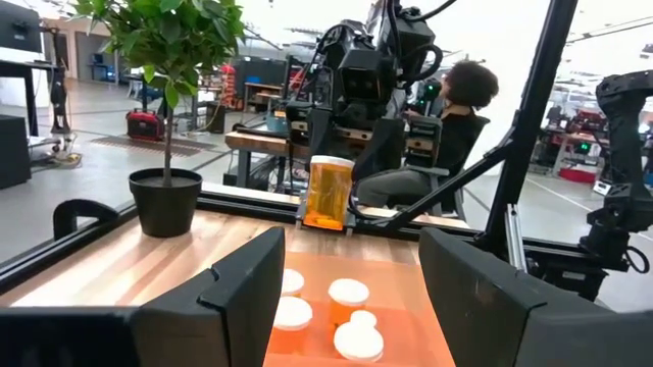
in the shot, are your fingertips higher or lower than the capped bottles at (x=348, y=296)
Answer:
Higher
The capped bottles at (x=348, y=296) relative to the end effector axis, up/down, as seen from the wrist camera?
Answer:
Down: 190 millimetres
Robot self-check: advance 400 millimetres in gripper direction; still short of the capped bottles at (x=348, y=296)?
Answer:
Nope
